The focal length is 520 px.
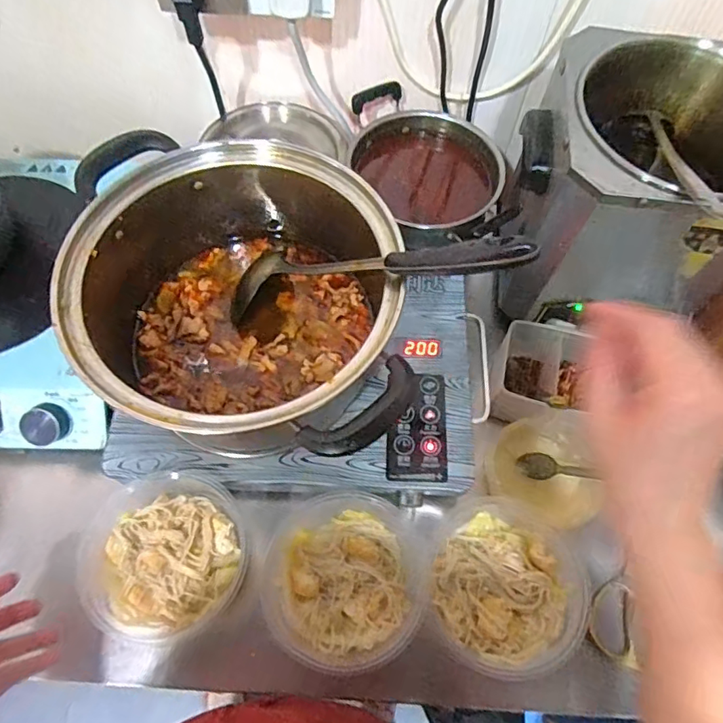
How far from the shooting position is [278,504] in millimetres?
562

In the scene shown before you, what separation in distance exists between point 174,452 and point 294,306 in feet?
0.62

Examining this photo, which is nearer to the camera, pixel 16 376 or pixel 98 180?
pixel 98 180

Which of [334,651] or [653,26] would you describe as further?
[653,26]

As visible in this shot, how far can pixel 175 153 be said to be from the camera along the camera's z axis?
19.16 inches

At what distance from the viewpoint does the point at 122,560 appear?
48.0 centimetres

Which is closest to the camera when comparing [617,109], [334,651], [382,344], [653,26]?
[382,344]

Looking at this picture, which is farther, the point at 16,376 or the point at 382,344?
the point at 16,376

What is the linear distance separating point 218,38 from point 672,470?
2.076 ft

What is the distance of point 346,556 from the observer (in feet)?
1.59

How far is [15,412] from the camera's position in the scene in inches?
20.90

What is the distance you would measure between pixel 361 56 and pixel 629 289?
0.45 m

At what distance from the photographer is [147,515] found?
49.4cm

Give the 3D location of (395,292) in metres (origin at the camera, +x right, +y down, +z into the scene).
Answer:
(0.028, -0.057, 0.428)

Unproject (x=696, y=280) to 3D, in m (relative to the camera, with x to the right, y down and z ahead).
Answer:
(0.368, -0.089, 0.572)

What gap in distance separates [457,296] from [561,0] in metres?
0.34

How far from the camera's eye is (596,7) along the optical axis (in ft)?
1.86

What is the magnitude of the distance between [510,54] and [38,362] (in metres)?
0.63

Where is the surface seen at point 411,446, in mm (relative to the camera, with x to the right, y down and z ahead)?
(49, 84, 516)

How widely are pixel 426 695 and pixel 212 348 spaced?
1.02 meters

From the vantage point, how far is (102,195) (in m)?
0.46

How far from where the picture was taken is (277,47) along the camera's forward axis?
24.49 inches

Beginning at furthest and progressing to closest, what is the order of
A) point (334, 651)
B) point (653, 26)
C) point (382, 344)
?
point (653, 26), point (334, 651), point (382, 344)
